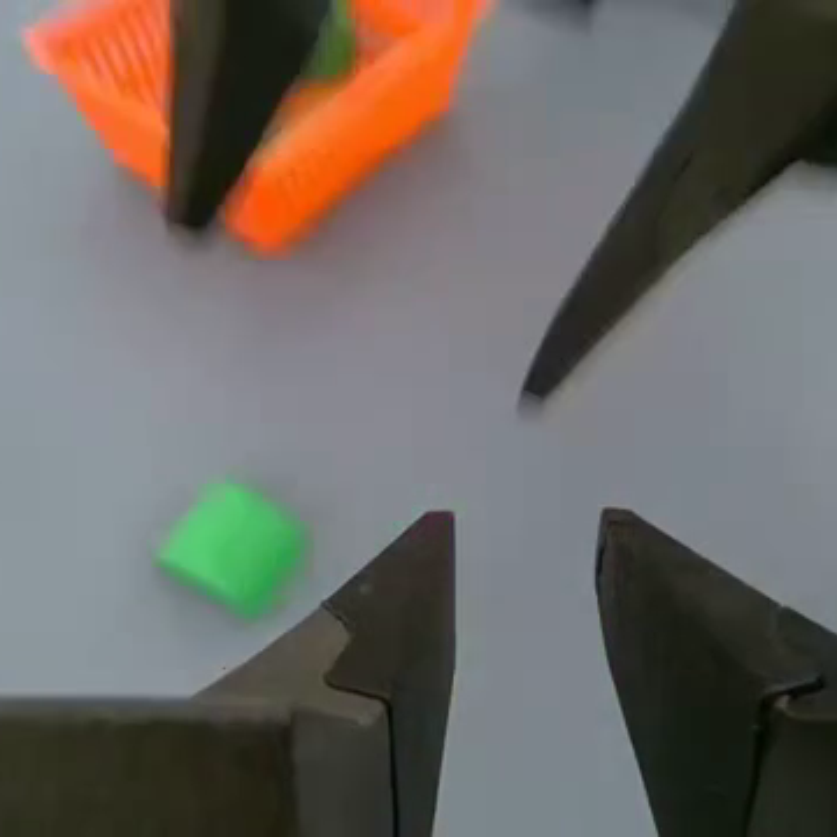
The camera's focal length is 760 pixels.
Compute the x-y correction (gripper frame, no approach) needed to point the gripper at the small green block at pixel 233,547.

0.079 meters to the left and 0.059 meters down

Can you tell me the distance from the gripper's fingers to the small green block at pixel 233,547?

0.147 meters

